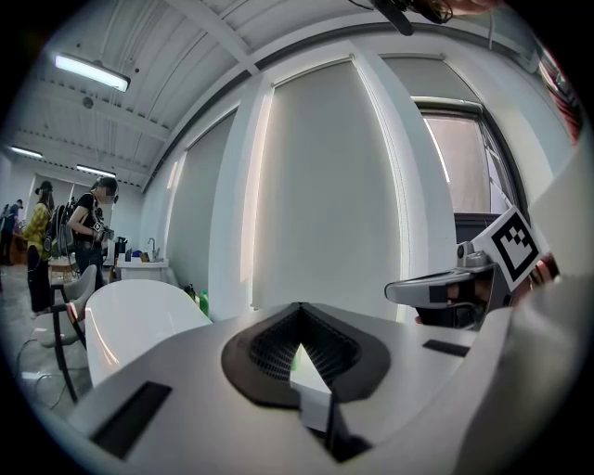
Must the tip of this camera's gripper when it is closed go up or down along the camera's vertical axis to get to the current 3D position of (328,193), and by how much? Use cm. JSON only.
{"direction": "up", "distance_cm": 26.0}

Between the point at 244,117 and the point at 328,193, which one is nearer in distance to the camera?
the point at 328,193

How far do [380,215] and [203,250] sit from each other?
134.2 centimetres

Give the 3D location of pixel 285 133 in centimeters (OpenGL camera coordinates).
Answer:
(-8.6, 70.0, -82.5)

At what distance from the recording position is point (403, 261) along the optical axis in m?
0.479

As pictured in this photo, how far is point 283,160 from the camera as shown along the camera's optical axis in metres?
0.798

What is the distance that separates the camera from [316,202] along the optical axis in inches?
26.68

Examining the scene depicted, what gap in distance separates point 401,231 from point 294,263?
50.6cm

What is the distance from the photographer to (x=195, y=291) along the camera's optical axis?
44.15 inches

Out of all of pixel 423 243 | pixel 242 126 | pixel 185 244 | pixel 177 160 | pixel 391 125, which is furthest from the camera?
pixel 177 160

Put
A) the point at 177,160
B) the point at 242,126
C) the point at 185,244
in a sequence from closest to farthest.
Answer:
1. the point at 242,126
2. the point at 185,244
3. the point at 177,160

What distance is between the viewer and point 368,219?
564mm

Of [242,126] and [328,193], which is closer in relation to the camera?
[328,193]

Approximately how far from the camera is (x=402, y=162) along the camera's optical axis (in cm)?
48.8

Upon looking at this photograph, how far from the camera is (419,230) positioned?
43.8 centimetres

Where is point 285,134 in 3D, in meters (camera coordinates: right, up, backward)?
(-0.085, 0.690, -0.824)

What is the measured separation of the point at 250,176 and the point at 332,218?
0.570 meters

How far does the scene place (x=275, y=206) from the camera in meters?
0.783

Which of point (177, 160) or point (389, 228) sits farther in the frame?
point (177, 160)

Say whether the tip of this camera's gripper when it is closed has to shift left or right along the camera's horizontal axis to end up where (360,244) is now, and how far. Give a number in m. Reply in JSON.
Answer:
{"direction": "right", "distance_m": 0.260}

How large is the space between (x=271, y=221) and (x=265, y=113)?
3.029 feet

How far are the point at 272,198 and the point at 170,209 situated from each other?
1867 millimetres

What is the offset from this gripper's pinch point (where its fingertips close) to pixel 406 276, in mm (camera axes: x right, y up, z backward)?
(415, -103, -344)

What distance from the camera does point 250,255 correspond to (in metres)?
0.799

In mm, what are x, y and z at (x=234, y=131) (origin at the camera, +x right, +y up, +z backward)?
(-463, 763, -829)

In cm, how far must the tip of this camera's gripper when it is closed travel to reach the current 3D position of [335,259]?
52.7

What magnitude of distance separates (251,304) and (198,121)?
7.711ft
